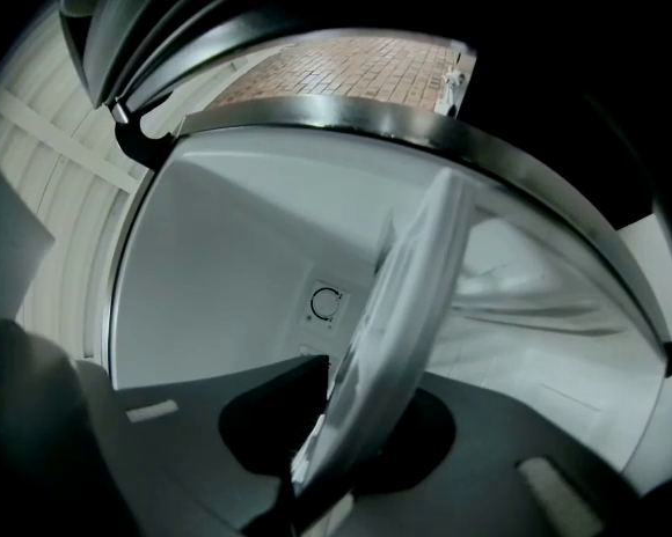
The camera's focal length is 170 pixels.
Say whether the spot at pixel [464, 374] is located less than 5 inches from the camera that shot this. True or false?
False
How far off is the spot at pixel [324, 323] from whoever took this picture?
9.6 inches
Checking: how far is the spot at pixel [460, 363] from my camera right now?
7.8 inches
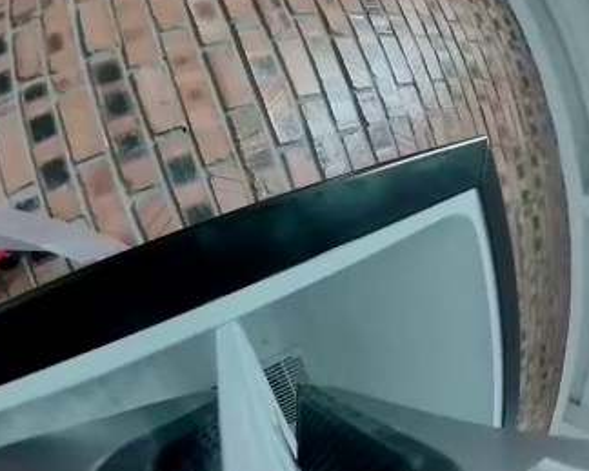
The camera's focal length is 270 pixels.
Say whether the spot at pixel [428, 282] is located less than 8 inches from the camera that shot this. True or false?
True
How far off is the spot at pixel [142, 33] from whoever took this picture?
14.0 inches
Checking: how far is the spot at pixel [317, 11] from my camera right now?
18.4 inches
